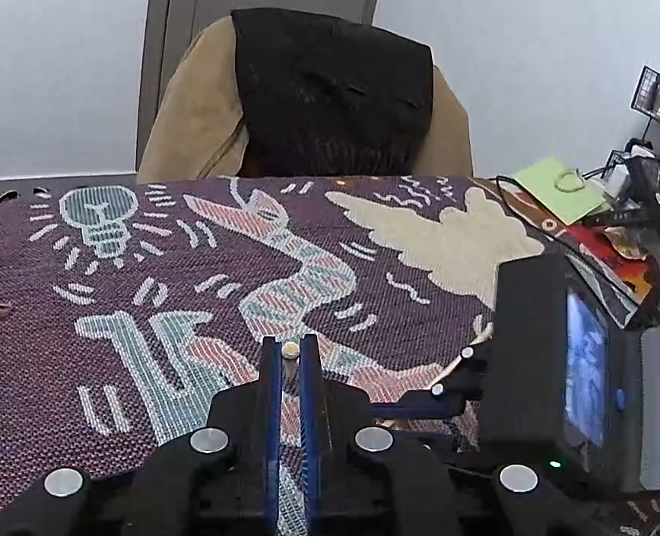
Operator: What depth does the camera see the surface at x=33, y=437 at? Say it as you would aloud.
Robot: Twenty-two centimetres.
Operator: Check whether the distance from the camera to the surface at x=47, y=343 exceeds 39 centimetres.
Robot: No.
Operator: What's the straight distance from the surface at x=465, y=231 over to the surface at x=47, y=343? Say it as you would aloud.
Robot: Forty-five centimetres.
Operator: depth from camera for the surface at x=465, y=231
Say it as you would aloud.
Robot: Fifty-four centimetres.
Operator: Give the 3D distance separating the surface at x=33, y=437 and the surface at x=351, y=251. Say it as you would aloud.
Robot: Thirty-two centimetres.
